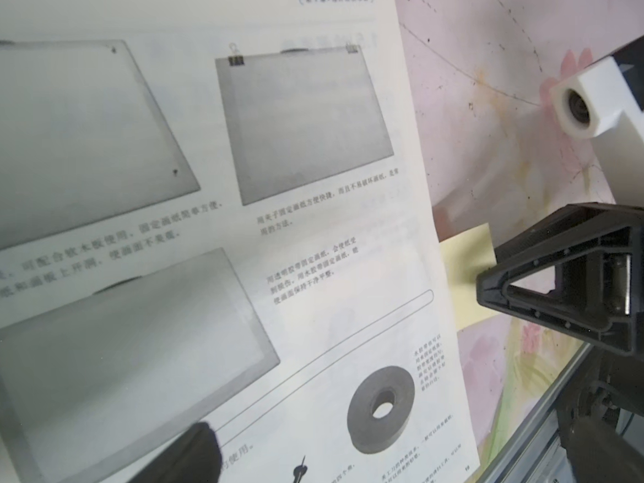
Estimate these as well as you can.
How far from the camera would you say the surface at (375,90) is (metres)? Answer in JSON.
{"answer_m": 0.166}
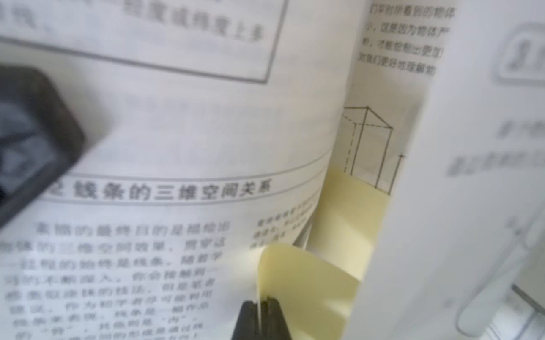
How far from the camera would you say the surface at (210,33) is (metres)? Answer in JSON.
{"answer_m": 0.057}
